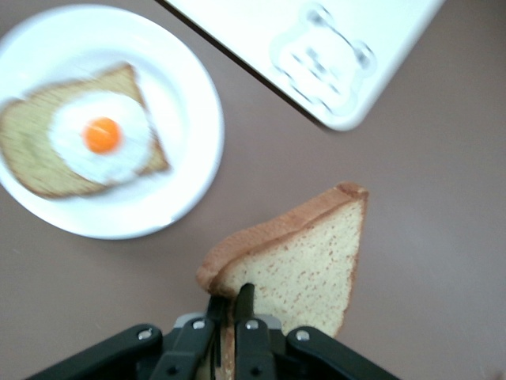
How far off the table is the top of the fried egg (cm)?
5.4
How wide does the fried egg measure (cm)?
9.2
